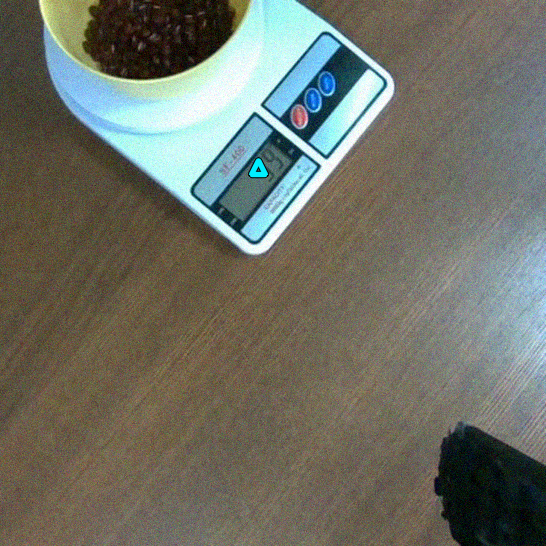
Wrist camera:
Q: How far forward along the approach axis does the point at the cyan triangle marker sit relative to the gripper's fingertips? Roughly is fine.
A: about 10 inches
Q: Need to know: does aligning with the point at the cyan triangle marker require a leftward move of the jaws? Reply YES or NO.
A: NO
